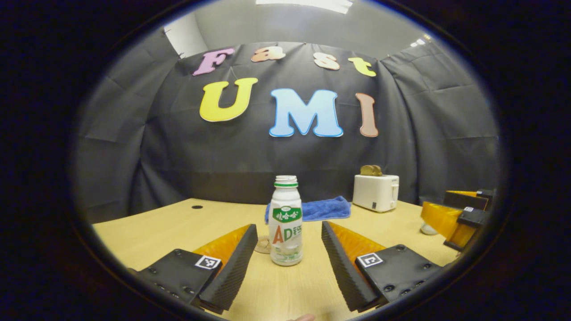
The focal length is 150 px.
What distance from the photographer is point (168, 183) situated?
2.183ft

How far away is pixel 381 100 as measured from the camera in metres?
0.746

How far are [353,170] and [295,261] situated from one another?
0.622 metres

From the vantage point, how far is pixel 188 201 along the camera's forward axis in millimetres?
674

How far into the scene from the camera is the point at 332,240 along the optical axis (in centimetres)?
10.6

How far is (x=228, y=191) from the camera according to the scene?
709 mm

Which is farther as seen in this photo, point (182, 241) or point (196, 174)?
point (196, 174)

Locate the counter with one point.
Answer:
[156, 227]

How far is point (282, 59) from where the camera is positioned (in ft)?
2.334

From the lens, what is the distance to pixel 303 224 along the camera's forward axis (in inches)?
19.17

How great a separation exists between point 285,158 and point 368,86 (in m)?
0.808

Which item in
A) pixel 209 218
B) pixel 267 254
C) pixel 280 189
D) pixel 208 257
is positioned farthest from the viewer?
pixel 209 218

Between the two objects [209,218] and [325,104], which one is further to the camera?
[325,104]

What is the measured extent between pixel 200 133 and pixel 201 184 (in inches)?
12.78

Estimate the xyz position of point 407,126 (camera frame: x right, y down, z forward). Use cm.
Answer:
(82.1, -29.0, 69.6)

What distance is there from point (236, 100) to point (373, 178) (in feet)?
2.693

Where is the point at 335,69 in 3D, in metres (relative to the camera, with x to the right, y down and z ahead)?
(0.314, -0.713, 0.722)

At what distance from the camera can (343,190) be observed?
72.3 cm
